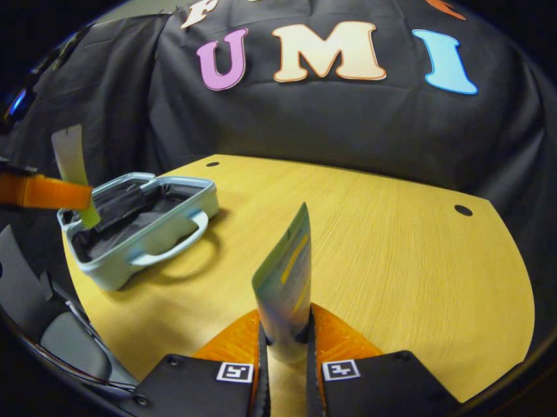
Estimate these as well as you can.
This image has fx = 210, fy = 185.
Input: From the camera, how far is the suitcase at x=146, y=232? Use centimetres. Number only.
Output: 30.1
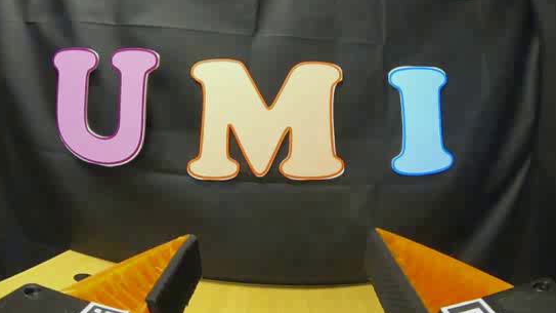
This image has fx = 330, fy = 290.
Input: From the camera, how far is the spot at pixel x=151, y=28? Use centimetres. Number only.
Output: 68.4
